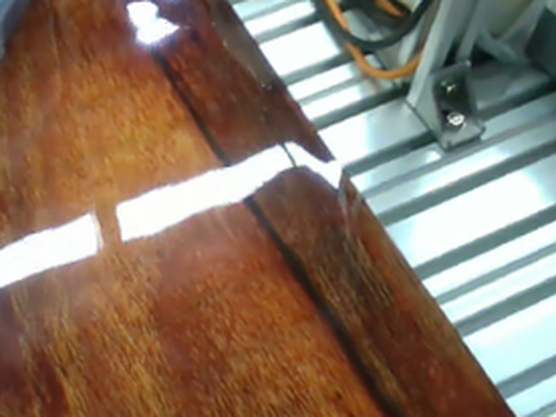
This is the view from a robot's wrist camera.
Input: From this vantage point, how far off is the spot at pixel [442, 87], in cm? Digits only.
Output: 59.2
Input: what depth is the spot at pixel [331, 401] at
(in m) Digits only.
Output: 0.496
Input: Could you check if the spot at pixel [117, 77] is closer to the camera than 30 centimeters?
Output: No.
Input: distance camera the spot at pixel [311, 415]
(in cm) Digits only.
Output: 49.1
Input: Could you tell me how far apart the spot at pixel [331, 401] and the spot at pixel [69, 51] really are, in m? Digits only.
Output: 0.294
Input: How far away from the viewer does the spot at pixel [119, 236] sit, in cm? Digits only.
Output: 53.7
